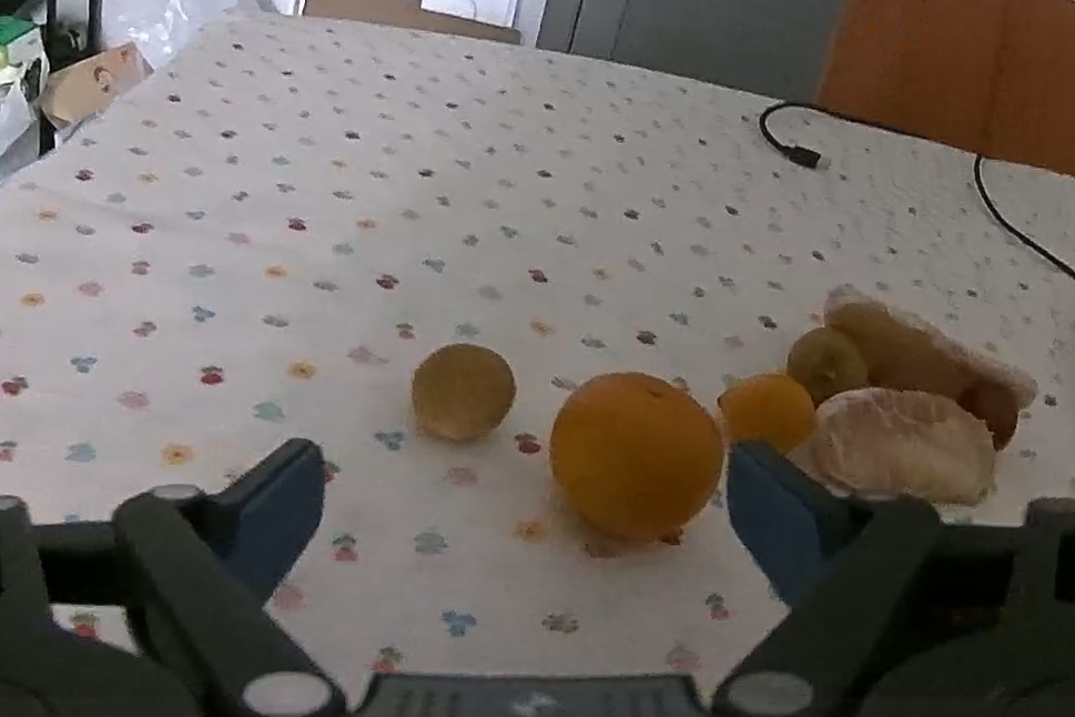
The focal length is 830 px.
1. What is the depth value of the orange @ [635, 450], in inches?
7.4in
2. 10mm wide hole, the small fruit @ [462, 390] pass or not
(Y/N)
N
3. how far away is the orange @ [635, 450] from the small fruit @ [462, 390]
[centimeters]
5.0cm
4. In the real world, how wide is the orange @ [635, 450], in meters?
0.043m
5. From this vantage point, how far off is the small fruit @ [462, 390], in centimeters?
21.3cm
